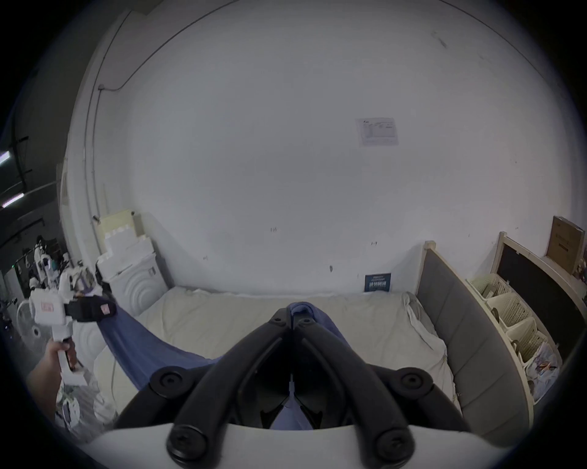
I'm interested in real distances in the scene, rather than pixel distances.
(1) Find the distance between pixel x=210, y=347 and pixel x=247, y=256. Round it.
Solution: 65 cm
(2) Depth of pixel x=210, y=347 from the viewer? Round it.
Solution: 73 cm
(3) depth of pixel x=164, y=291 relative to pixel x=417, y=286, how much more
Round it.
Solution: 45 cm
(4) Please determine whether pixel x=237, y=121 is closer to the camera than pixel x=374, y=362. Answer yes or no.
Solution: no
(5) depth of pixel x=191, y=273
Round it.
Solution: 139 cm
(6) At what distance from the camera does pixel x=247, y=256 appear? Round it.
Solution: 118 cm
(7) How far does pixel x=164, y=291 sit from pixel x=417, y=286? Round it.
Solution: 213 cm
